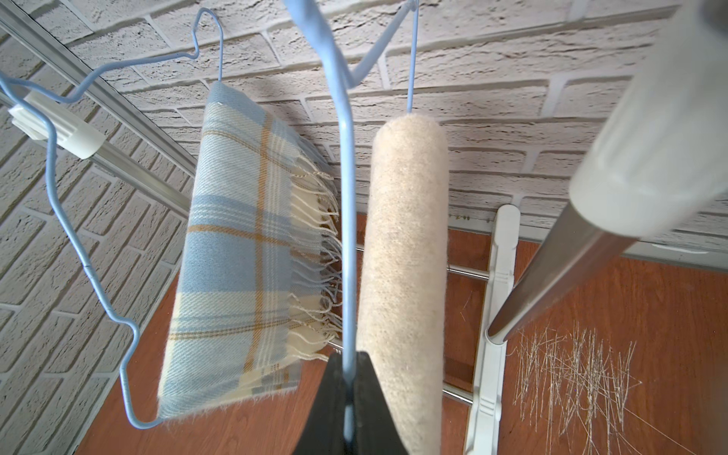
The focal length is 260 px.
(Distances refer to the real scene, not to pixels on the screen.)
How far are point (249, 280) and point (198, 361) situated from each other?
83 millimetres

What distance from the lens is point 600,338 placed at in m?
0.339

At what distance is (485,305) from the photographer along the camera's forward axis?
0.372m

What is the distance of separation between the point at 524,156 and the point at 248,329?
0.385m

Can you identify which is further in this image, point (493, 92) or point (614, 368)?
point (614, 368)

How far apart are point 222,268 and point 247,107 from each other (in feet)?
0.627

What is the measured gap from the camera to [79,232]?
546mm

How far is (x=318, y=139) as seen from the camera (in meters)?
0.444

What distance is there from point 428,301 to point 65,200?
2.417 feet

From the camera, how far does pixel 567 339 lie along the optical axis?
349 mm

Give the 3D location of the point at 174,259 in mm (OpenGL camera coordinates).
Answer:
(-502, -97, -727)

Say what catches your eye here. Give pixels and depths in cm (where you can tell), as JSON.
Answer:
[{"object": "plaid blue-and-cream scarf", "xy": [239, 243], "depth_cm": 28.5}, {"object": "blue wire hanger", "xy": [347, 236]}]

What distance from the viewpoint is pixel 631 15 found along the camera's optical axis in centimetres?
19.3

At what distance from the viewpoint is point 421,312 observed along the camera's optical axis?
0.151 metres

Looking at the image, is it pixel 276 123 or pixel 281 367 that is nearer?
pixel 281 367

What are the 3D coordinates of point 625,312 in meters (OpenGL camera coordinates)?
(0.369, -0.111, -0.342)

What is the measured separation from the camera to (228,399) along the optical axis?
26.1 cm

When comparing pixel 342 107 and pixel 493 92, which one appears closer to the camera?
pixel 342 107
